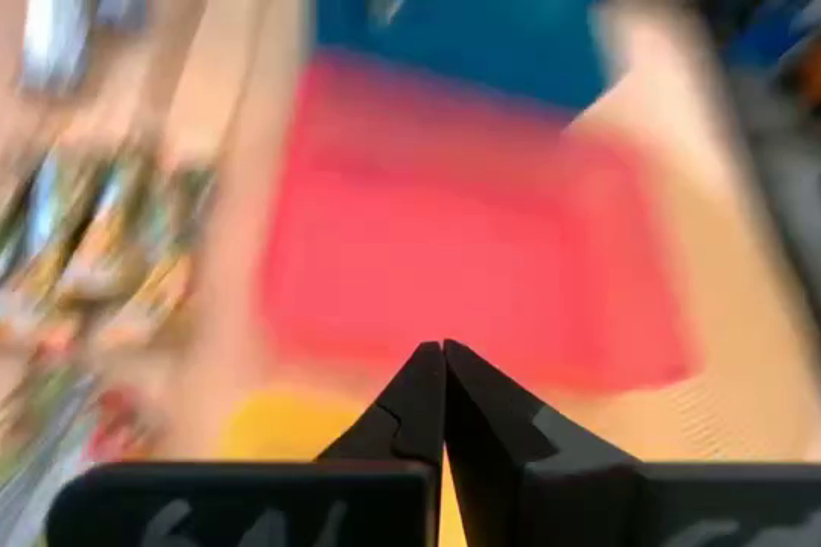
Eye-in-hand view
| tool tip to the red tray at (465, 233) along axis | 25.2 cm |
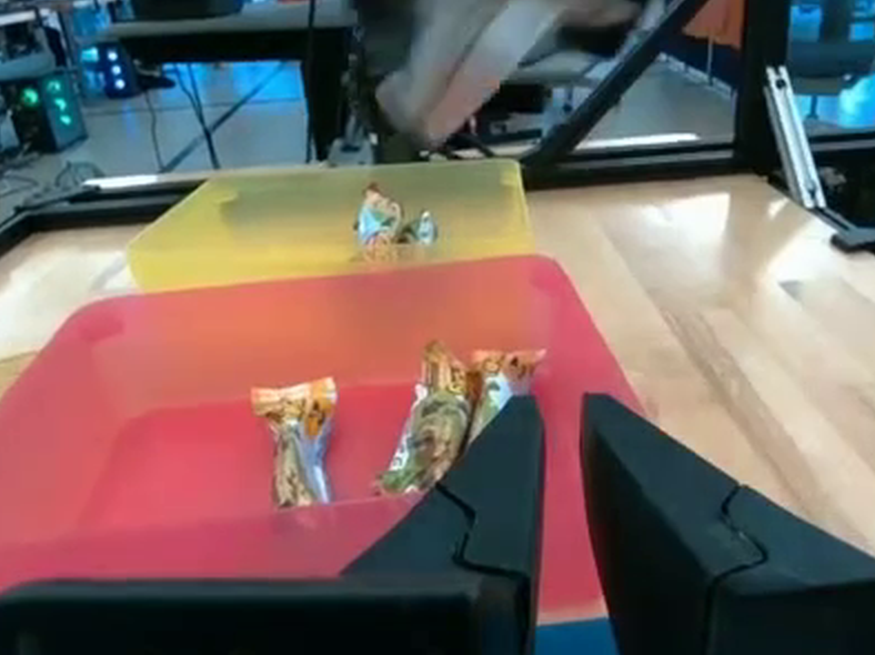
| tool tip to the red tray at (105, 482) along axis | 19.5 cm |
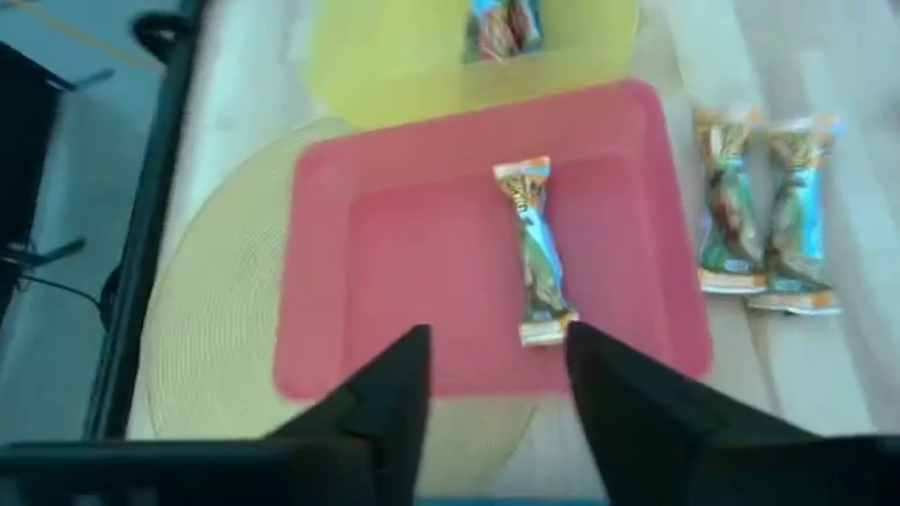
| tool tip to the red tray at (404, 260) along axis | 23.9 cm |
